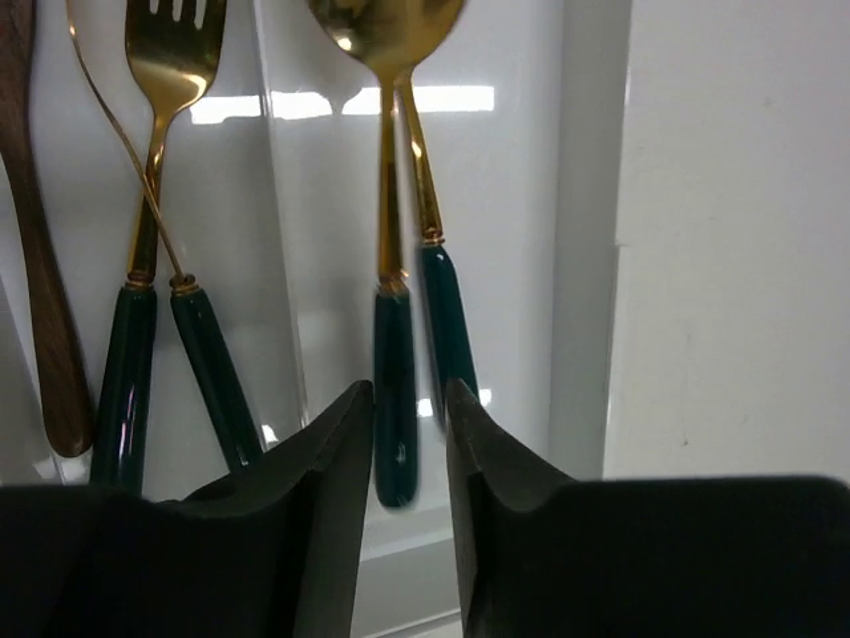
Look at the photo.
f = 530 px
The teal handle seen at x=122, y=411 sits 0.089 m from the gripper's fingertips.
The approach depth from the fingertips to the fork seen at x=173, y=53 is about 0.067 m.
Compared with the fingertips, the fork seen at x=173, y=53 sits off to the side by 0.064 m to the left.
